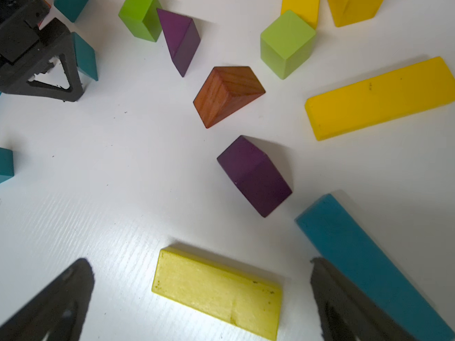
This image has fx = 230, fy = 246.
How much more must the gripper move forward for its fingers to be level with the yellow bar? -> 38 mm
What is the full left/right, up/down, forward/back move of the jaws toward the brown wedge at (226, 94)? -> right 20 mm; up 38 mm; forward 111 mm
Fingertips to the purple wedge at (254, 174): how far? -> 83 mm
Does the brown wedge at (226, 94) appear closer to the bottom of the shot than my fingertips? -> no
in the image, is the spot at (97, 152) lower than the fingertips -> no
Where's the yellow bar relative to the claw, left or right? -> right
